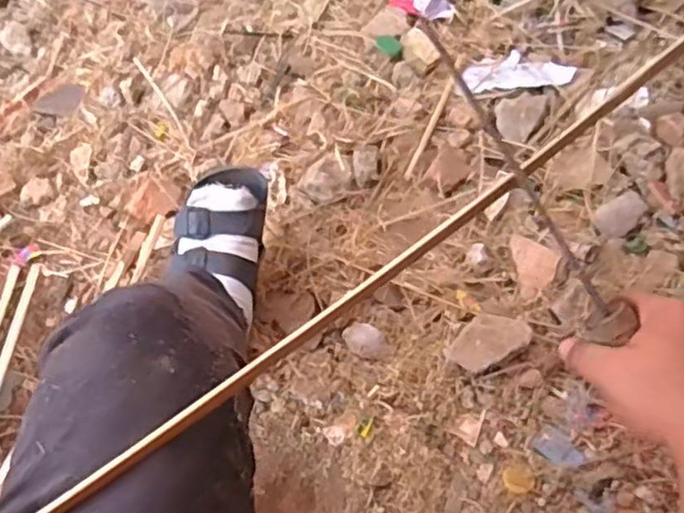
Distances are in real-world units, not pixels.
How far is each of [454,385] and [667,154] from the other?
0.474m

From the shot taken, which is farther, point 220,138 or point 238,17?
point 238,17

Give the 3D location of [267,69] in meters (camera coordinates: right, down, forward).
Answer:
(-0.121, -0.301, 1.130)

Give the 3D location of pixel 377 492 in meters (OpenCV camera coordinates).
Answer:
(0.044, 0.294, 0.779)

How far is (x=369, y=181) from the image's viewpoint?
3.269ft

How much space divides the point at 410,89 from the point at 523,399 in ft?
1.761

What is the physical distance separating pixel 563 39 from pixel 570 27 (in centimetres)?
2.8

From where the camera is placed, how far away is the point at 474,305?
877 mm

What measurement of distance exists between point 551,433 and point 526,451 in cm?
3.9

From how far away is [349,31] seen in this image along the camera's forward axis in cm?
116.7

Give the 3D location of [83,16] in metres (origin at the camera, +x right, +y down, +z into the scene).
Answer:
(-0.455, -0.417, 1.240)

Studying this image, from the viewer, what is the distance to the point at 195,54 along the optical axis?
3.780ft

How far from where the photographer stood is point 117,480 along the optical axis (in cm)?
36.8

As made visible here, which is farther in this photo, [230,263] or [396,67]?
[396,67]

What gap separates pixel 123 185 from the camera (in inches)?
41.46

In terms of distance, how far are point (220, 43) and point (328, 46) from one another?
0.180 m

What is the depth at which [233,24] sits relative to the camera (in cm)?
119.5

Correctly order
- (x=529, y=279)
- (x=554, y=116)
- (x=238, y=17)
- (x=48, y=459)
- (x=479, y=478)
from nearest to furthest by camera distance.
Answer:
(x=48, y=459) → (x=479, y=478) → (x=529, y=279) → (x=554, y=116) → (x=238, y=17)

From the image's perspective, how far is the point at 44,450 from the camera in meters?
0.380

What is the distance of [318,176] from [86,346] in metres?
0.624

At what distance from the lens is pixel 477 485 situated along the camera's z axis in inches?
30.59

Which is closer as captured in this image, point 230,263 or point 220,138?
point 230,263

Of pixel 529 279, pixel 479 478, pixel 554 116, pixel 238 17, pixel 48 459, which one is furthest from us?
pixel 238 17
